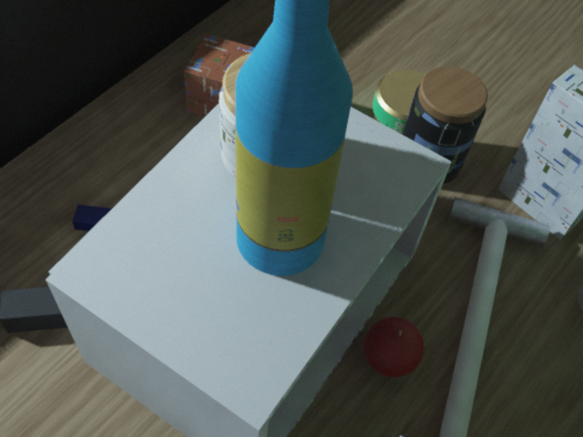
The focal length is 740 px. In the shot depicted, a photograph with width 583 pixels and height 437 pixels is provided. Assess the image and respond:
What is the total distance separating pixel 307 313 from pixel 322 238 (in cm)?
6.2

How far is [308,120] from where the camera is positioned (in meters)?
0.451

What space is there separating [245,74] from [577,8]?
2.600 feet

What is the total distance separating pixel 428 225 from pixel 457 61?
27.4 cm

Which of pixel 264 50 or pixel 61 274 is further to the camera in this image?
pixel 61 274

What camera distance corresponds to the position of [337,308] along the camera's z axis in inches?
23.54

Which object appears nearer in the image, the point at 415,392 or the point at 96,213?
the point at 415,392

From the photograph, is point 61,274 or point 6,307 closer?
point 61,274

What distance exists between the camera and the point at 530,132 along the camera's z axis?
0.795 meters

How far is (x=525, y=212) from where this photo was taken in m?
0.874

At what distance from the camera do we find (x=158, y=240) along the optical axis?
622 mm

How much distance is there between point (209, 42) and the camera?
892 mm

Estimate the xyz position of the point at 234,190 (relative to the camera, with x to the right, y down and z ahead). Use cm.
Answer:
(-5.1, -2.5, 65.4)

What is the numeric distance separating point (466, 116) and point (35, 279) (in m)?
0.491

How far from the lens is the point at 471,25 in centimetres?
104.3

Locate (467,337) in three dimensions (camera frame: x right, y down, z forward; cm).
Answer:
(18.1, 12.2, 75.7)

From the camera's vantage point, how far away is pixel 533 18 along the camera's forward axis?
1.059m
